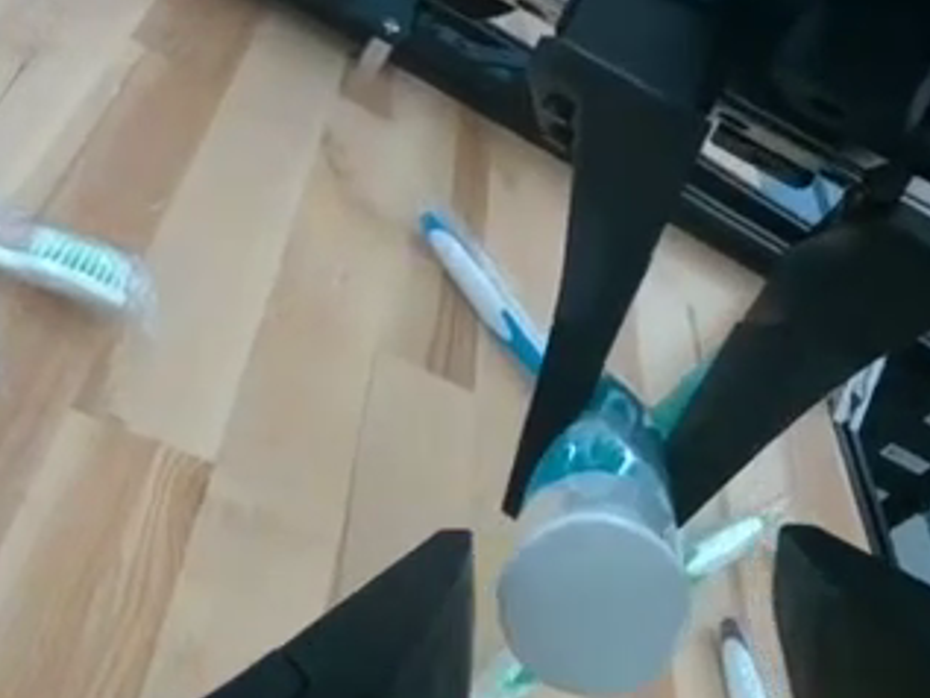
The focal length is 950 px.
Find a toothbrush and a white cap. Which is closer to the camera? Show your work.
Toothbrush: pixel (63, 262), depth: about 28.7 cm
White cap: pixel (591, 585), depth: about 11.1 cm
Comparison: 11.1 < 28.7
Closer: white cap
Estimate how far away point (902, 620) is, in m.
0.08
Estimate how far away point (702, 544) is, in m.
0.38
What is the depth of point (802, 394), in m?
0.16
